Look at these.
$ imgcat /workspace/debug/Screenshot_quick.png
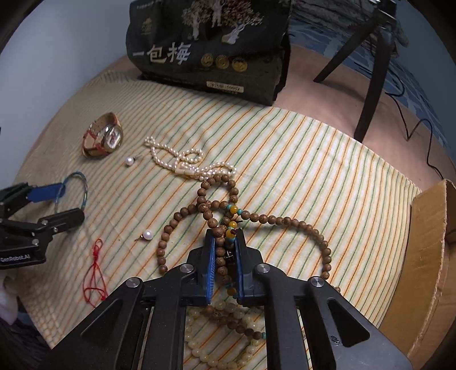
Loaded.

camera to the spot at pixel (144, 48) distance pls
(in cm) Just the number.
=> 17.1
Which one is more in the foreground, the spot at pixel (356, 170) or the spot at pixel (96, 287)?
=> spot at pixel (96, 287)
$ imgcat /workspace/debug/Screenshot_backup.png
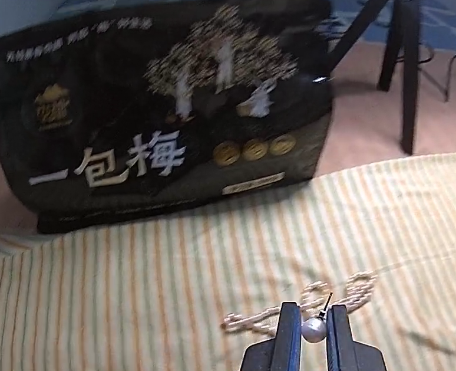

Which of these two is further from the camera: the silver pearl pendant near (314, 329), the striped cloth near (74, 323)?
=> striped cloth
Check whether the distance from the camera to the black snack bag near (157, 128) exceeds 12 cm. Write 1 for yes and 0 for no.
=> 1
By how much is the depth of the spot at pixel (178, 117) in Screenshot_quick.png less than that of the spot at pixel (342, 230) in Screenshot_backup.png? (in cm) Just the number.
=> 8.0
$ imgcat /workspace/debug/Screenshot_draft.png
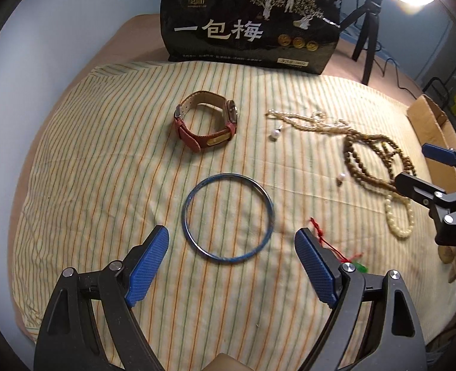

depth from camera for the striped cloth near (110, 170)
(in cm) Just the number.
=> 14.9
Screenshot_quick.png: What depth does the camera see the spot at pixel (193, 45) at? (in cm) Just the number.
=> 15.1
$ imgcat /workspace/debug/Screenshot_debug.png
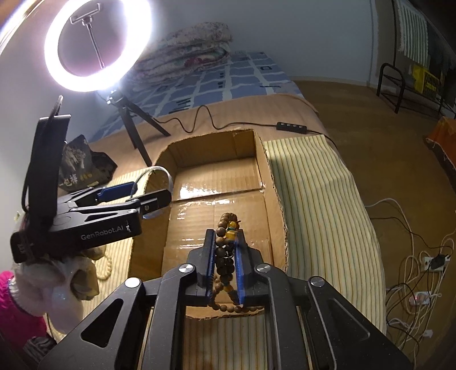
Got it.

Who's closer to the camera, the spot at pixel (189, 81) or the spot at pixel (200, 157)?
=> spot at pixel (200, 157)
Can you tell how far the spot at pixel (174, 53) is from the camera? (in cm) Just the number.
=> 80.2
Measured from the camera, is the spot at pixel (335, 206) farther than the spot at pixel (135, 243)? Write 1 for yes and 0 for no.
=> 1
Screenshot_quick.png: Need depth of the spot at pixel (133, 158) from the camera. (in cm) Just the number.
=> 16.0
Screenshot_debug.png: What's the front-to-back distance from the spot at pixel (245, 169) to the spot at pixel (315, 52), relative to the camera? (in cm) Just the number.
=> 74.7
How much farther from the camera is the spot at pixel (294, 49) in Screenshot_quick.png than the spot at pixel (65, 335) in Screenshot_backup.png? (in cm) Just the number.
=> 7.2
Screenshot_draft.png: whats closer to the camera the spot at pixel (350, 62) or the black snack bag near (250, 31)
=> black snack bag near (250, 31)
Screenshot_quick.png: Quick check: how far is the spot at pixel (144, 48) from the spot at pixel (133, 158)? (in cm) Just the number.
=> 17.1
